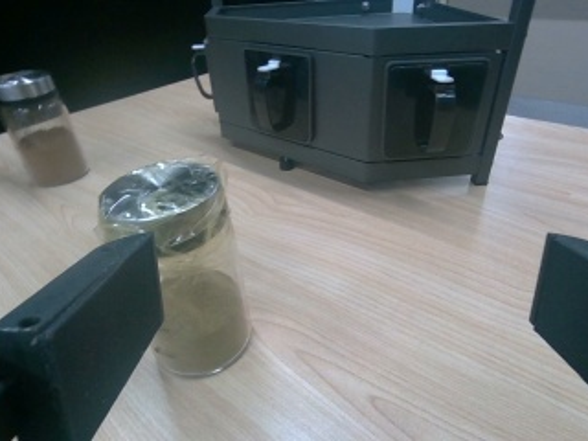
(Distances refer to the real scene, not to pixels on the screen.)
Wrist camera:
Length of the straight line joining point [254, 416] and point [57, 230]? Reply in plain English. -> My estimate is 292 mm.
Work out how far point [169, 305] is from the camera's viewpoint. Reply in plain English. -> It's roughly 222 mm from the lens.
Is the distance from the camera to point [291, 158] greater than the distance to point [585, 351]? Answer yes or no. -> yes
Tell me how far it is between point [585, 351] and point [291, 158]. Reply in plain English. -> 422 mm
